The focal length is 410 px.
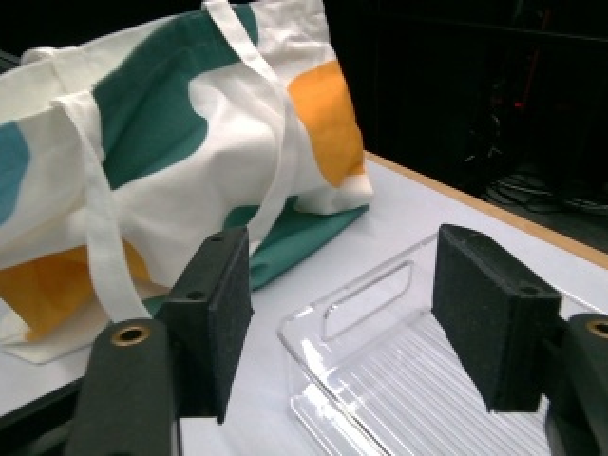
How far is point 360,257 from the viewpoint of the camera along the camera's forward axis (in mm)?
412

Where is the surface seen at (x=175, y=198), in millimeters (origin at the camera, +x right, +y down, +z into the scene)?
(-86, -20, 280)

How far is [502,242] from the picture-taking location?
0.425m

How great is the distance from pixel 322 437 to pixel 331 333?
8.6 centimetres

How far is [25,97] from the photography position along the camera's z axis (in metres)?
0.219

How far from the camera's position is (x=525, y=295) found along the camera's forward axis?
0.225 feet

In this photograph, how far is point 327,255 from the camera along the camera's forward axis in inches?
16.34

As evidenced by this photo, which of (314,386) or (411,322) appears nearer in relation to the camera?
(314,386)

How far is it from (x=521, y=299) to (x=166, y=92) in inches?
11.98

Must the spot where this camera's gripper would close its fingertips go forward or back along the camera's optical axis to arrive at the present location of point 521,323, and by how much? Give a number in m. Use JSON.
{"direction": "back", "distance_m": 0.043}

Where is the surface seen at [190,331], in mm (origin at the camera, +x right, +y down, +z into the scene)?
(-19, 18, 70)

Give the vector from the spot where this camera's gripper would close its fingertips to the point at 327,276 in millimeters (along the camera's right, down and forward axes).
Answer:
(12, 39, 277)

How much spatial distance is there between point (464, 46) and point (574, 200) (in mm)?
808

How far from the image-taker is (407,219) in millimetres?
467

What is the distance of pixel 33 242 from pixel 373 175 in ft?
1.352

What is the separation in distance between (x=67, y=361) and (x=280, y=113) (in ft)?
0.824

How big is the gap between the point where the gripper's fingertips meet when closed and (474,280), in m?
0.039

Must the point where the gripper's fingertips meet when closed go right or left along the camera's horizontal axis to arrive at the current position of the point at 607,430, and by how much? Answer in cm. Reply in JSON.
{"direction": "right", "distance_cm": 2.8}

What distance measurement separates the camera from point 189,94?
1.067 feet

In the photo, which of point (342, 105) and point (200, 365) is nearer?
point (200, 365)

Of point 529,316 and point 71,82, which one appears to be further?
point 71,82

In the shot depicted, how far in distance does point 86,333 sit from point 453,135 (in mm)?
1599

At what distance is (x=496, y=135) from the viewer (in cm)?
189.0

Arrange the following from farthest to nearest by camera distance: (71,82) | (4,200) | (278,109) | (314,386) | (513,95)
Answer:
(513,95) > (278,109) > (314,386) > (71,82) > (4,200)

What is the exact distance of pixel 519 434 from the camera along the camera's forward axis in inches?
10.17

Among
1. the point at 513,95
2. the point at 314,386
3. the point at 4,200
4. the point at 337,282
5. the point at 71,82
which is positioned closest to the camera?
the point at 4,200

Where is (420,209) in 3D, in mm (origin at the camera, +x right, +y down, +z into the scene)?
(138, -21, 485)
